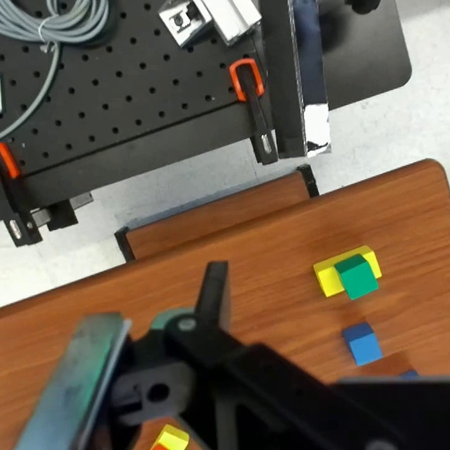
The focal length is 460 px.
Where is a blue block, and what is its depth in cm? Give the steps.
Pixel: (360, 336)
Opposite edges: (354, 325), (371, 361)
Size in the image = √((371 - 354)² + (361 - 325)²) = 40 px
Physical size ≈ 4.1 cm
Depth = focal length × physical size / size in the image = 460 × 4.1 / 40 = 47.1 cm
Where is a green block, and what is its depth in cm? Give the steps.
Pixel: (354, 270)
Opposite edges: (348, 258), (365, 294)
Size in the image = √((365 - 348)² + (294 - 258)²) = 40 px
Physical size ≈ 3.8 cm
Depth = focal length × physical size / size in the image = 460 × 3.8 / 40 = 43.7 cm
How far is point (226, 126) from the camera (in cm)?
49.8
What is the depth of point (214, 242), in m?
0.477
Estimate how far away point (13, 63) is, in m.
0.463
